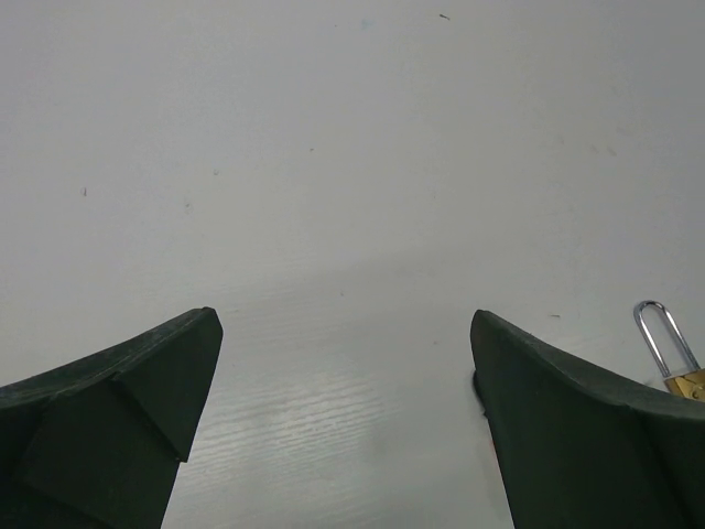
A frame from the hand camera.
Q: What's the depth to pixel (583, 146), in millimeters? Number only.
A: 379
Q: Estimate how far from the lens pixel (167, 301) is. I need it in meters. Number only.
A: 0.279
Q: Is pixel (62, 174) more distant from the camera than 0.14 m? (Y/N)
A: Y
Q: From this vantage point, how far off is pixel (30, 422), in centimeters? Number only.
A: 6.6
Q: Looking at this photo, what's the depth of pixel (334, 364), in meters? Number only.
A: 0.273
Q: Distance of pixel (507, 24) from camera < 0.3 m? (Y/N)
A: N
